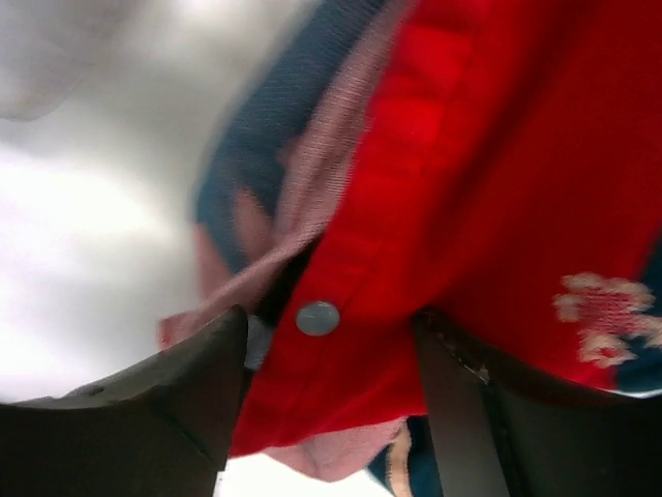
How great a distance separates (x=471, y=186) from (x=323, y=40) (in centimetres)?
6.5

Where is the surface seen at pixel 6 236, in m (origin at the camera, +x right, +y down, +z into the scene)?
(-0.193, -0.009, 0.236)

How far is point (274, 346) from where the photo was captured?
13.0 centimetres

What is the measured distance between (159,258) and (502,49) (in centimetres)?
22.2

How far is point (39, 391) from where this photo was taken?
0.236 m

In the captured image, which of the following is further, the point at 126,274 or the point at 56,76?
the point at 126,274

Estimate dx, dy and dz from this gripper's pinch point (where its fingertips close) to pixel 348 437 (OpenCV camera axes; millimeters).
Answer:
(8, 68, 50)

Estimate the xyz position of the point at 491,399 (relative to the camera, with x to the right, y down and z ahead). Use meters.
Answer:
(0.029, 0.028, 0.076)

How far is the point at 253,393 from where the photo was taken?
0.134m

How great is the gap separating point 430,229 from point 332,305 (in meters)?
0.038

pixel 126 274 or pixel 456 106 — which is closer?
pixel 456 106

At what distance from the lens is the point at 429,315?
0.131 meters

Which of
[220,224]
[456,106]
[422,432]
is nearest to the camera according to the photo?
[456,106]

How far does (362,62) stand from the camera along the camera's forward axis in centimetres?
11.2

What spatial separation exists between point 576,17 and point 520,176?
0.044 m

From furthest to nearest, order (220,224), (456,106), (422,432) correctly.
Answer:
(422,432) > (220,224) > (456,106)

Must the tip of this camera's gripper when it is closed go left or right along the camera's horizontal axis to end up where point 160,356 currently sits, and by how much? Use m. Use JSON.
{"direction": "left", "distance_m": 0.040}

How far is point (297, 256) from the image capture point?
128mm

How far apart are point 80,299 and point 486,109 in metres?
0.246

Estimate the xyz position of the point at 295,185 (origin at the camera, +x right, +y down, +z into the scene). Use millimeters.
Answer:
(-12, -20, 124)

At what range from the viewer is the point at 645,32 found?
0.366 ft

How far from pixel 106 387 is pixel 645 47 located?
159mm

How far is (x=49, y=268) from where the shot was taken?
0.789 ft

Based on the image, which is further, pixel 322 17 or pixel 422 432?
pixel 422 432

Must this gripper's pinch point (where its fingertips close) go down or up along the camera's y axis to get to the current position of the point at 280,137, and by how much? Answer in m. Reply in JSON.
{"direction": "up", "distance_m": 0.062}

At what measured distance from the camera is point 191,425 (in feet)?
0.291

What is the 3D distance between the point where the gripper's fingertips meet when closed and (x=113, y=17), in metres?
0.169
